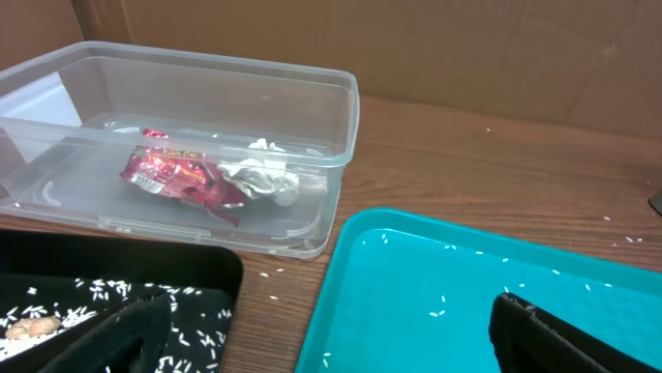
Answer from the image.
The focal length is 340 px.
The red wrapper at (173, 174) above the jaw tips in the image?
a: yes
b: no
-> a
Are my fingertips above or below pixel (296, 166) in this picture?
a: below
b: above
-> a
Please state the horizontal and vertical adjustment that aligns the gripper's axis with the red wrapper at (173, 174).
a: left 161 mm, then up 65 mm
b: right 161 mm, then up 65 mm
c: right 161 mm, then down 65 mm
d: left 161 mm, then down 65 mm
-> d
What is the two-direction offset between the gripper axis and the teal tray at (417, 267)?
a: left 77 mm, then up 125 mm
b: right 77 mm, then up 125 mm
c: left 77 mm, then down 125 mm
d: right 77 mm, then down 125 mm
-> d
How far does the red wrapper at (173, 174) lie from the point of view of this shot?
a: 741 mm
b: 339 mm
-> b
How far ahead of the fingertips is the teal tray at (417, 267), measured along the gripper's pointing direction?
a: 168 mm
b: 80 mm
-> a
